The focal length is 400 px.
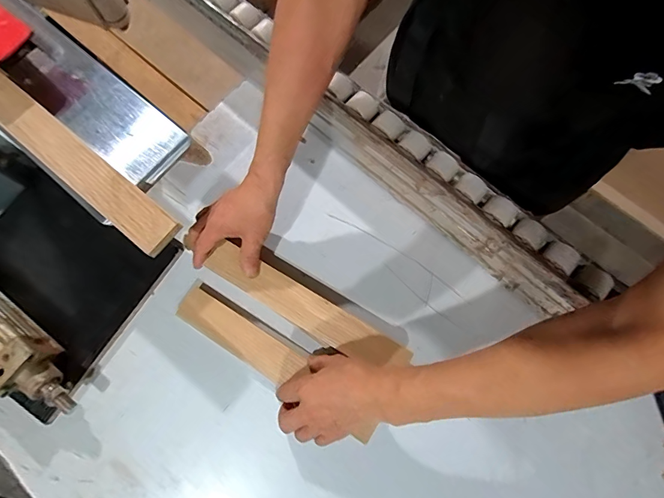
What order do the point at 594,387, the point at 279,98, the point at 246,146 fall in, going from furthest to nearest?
the point at 246,146 > the point at 279,98 > the point at 594,387

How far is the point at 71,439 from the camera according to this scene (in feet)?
1.712

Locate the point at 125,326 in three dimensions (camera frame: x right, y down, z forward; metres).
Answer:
(-0.280, 0.105, 0.545)

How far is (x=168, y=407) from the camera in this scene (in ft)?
1.714

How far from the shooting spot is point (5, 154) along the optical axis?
0.565 m

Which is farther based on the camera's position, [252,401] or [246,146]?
[246,146]

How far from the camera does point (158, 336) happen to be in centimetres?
54.9

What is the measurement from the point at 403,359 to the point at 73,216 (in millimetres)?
519

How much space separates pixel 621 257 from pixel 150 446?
1465 millimetres

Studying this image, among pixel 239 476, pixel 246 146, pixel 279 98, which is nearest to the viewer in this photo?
pixel 279 98

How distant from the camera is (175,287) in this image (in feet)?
1.840

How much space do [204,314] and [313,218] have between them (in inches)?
7.88

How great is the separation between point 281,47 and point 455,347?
421mm

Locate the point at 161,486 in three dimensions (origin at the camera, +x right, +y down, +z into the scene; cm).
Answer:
(-20.8, 29.1, 49.6)

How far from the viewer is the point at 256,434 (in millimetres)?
519

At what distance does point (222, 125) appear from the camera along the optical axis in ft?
2.013

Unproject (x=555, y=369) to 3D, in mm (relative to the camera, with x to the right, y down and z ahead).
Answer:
(181, 97, 318)

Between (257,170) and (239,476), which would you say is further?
(239,476)

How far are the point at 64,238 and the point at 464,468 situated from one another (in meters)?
0.643

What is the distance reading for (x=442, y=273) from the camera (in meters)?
0.555

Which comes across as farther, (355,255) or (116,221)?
(355,255)

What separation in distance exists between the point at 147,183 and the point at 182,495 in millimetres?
380

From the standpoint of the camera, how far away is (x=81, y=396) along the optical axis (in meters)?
0.531
